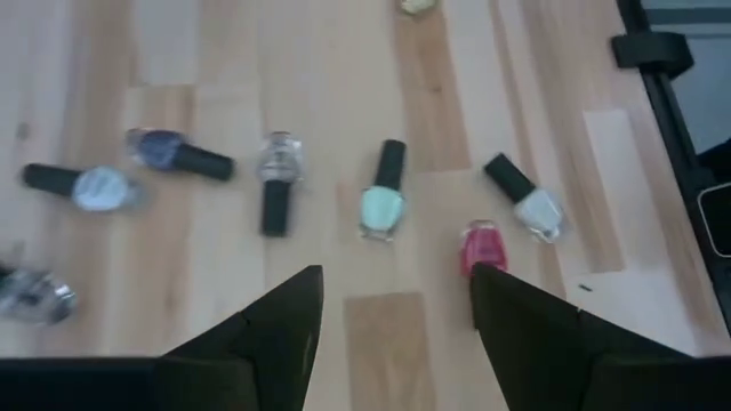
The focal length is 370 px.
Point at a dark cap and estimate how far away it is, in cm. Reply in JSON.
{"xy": [390, 171], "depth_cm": 22.5}
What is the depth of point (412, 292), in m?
0.218
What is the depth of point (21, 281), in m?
0.195
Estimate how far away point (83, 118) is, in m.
0.234
